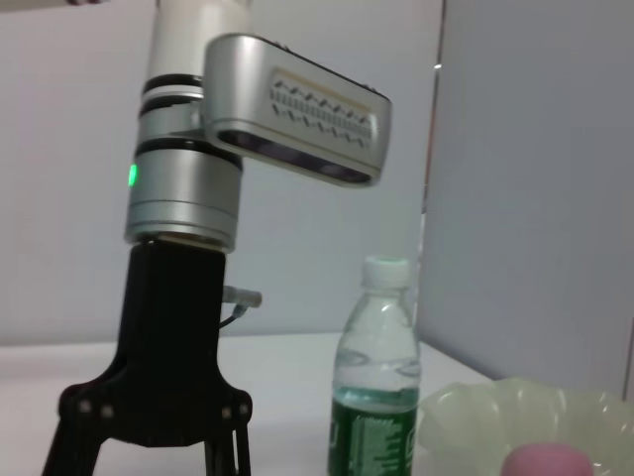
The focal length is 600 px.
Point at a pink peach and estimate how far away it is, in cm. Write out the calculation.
Position in the image: (547, 461)
Opposite edges: (506, 459), (587, 459)
Size in pixels = 587 - 506 = 81 px
Actual size: about 5.5 cm
Depth = focal length * actual size / size in pixels = 600 * 5.5 / 81 = 40.7 cm
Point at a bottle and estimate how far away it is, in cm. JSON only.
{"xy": [376, 377], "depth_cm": 38.8}
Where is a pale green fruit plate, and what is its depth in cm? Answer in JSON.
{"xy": [495, 411], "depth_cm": 52.7}
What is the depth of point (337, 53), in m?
0.839
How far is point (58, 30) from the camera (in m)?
0.723
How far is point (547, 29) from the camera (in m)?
0.676
